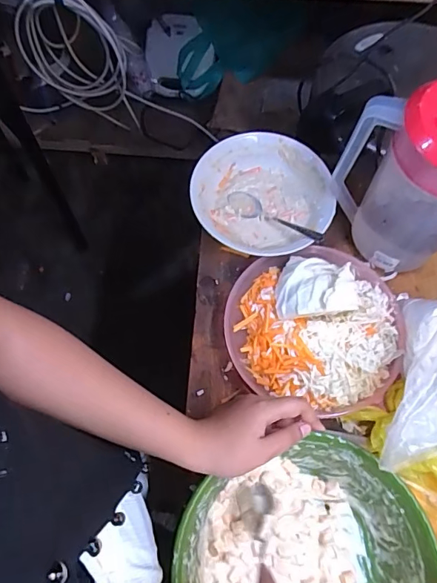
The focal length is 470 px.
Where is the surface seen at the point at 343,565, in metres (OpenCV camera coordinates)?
(0.129, 0.282, 0.482)

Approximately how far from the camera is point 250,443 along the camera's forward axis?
0.438 m

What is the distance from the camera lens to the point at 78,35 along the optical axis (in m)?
1.126

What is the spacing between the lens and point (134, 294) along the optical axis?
142.8 centimetres

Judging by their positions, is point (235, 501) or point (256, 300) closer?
point (235, 501)

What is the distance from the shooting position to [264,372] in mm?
557

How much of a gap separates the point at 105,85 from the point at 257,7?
1.561ft

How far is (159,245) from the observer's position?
4.856 ft

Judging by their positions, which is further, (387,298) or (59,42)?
(59,42)

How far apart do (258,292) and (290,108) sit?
103.8cm

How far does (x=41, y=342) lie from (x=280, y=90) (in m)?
1.325

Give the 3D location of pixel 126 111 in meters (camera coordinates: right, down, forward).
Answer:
(-0.265, -0.515, 1.340)

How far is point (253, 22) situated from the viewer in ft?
4.387

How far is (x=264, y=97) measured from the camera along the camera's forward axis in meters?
1.468

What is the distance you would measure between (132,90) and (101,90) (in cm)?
16.0

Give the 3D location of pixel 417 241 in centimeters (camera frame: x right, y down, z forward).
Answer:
(24.7, -6.2, 57.9)

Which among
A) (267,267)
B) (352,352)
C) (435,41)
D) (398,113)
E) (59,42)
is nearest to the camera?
(398,113)

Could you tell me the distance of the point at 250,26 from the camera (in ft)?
4.415

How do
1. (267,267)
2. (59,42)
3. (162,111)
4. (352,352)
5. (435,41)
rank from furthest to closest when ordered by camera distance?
(162,111) → (59,42) → (435,41) → (267,267) → (352,352)

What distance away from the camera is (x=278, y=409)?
1.481 feet

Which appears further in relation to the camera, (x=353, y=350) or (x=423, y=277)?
(x=423, y=277)

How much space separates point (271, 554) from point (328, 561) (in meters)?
0.062

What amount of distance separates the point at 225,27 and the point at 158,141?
378 millimetres
